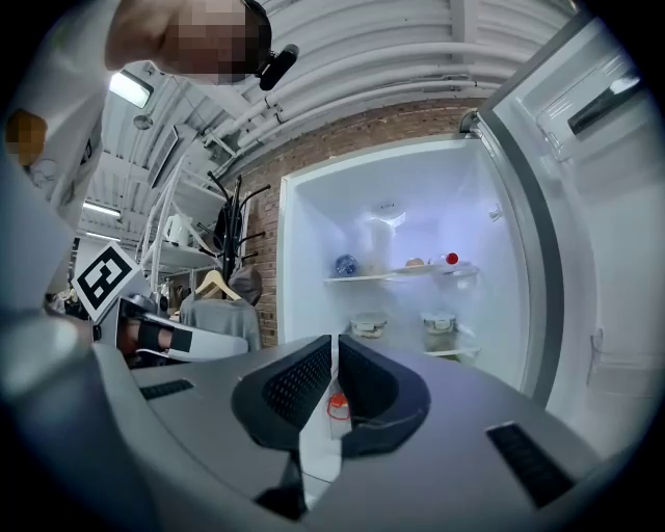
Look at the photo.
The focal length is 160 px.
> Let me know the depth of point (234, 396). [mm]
40
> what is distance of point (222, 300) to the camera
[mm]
531
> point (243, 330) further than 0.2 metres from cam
Yes.
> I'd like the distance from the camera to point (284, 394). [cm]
5.7
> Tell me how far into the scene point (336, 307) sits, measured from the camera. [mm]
516
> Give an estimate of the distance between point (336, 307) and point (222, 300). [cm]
44.0
